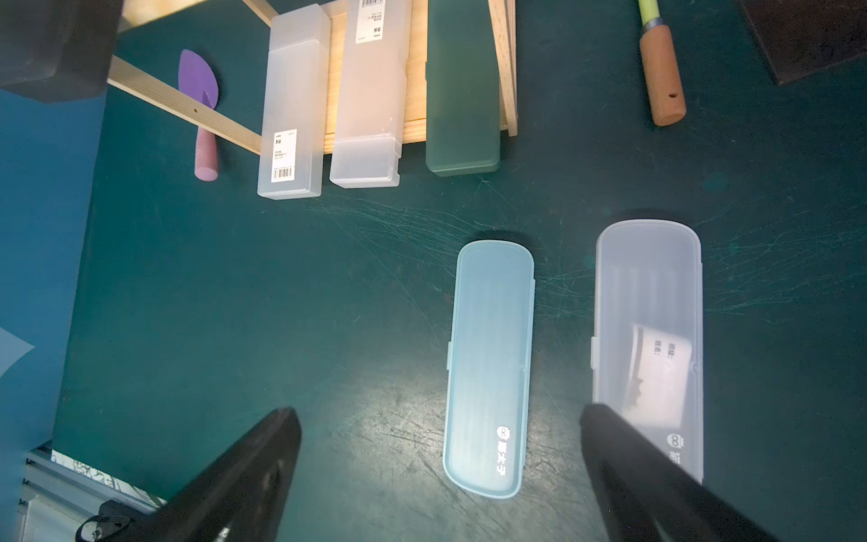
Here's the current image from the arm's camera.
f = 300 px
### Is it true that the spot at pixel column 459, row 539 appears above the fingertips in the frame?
no

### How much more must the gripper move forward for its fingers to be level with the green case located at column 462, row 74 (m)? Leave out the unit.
0.270

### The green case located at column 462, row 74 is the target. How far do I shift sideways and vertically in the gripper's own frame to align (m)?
0.025 right and 0.105 up

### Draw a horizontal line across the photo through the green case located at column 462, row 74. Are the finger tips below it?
yes

